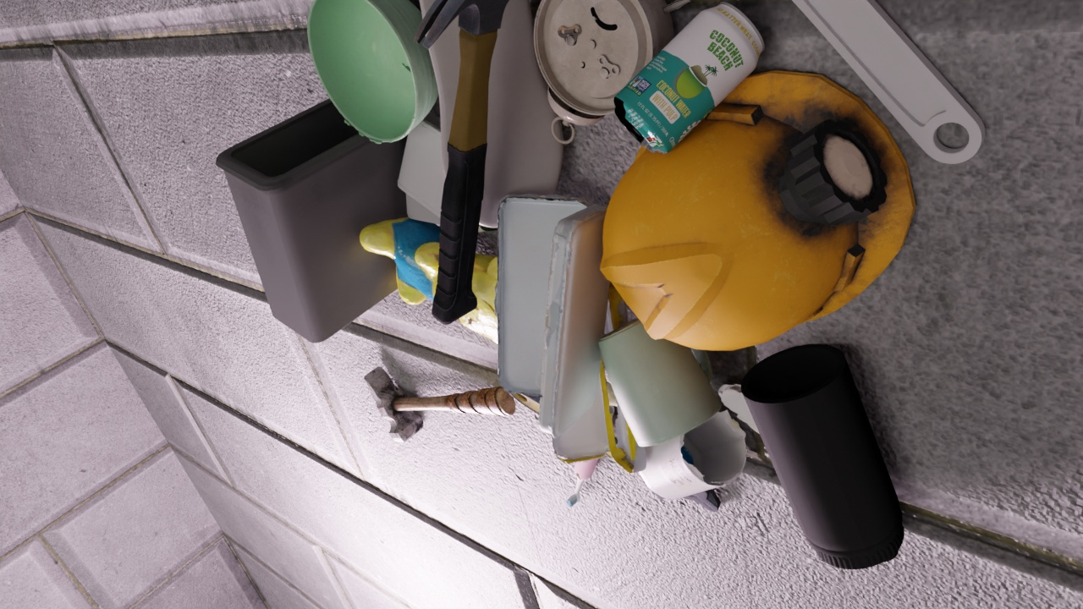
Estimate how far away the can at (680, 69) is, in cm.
54.0
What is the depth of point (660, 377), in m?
0.671
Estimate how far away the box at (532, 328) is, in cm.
72.0
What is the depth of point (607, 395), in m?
0.765
